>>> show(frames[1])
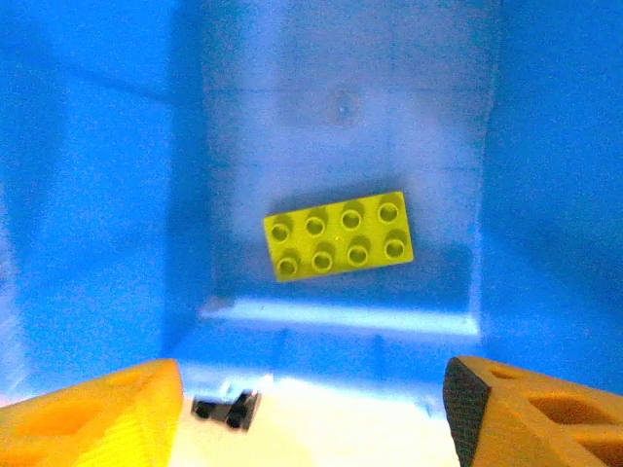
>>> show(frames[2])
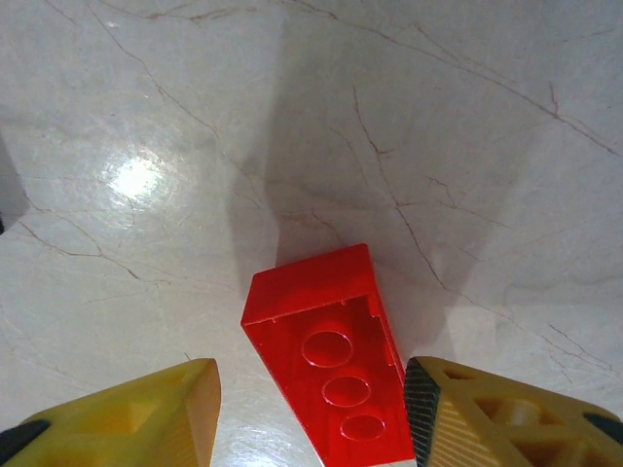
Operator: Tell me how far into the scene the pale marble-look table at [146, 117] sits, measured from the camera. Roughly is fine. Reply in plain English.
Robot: From the viewpoint of this photo, the pale marble-look table at [146, 117] is 3 in away.
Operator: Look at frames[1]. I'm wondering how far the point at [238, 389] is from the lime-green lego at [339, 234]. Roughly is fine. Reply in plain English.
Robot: The distance from the lime-green lego at [339, 234] to the point at [238, 389] is 3 in.
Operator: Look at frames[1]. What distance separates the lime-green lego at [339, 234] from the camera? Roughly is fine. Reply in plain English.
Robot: The depth of the lime-green lego at [339, 234] is 7 in.
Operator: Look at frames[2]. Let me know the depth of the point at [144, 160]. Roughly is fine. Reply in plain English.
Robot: From the lens, the point at [144, 160] is about 4 in away.
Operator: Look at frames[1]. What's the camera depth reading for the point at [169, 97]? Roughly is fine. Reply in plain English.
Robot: The estimated depth of the point at [169, 97] from the camera is 6 in.
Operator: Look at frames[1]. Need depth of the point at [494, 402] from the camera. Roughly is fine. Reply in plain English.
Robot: Measured from the camera, the point at [494, 402] is 3 in away.
